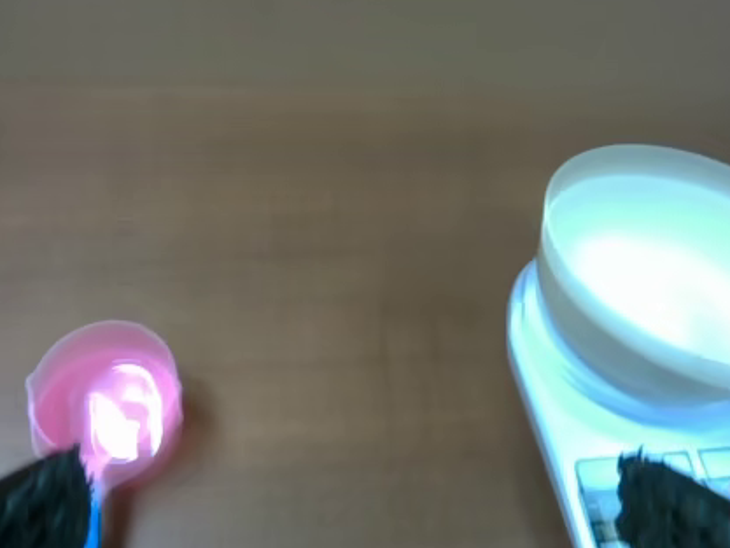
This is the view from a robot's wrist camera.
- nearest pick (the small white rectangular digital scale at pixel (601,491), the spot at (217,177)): the small white rectangular digital scale at pixel (601,491)
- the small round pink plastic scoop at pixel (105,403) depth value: 313 mm
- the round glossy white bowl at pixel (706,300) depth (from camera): 364 mm
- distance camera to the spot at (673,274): 375 mm
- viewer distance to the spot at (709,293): 366 mm
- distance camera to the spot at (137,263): 405 mm
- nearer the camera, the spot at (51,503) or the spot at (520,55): the spot at (51,503)
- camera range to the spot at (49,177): 461 mm
